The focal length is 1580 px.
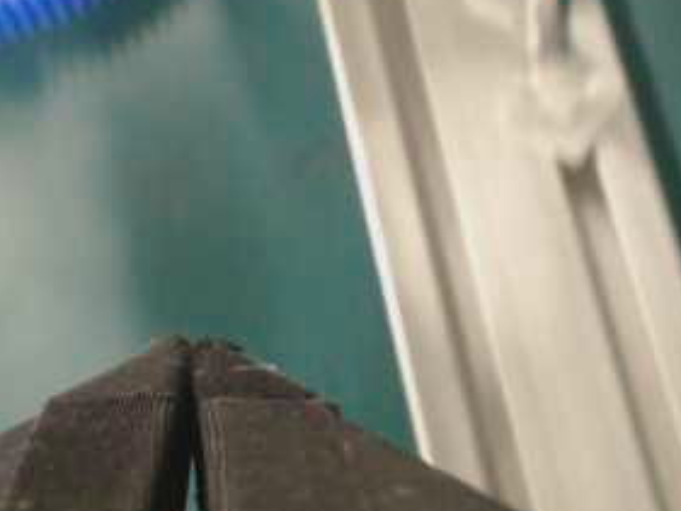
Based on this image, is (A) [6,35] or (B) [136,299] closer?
(B) [136,299]

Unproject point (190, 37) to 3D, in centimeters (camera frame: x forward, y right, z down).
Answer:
(38.3, -3.6, -5.3)

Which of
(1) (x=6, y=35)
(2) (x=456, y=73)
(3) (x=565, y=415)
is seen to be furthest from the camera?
(1) (x=6, y=35)

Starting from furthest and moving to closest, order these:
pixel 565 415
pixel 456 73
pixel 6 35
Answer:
pixel 6 35 → pixel 456 73 → pixel 565 415

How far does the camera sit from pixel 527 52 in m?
0.334

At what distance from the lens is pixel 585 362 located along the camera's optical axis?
0.321 metres

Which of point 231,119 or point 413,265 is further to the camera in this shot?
point 231,119

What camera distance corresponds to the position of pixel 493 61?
35.0cm

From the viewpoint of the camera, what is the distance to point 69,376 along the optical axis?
34.7cm

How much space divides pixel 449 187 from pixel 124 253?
0.076 meters

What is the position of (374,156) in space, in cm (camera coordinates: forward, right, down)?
(34.5, 0.7, -2.1)

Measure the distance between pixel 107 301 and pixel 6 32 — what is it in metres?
0.082

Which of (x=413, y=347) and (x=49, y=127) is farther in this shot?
(x=49, y=127)

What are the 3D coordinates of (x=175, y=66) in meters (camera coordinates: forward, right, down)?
(0.380, -0.040, -0.045)

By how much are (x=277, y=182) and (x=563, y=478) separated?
0.319 feet

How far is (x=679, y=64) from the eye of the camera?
359mm

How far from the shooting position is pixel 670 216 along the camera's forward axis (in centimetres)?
34.3

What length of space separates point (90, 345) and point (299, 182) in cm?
6.0

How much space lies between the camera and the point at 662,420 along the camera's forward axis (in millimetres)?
314

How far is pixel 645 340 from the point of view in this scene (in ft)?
1.053

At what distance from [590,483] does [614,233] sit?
5.4 centimetres

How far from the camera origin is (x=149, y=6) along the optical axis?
0.389m

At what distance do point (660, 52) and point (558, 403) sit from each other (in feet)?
0.298
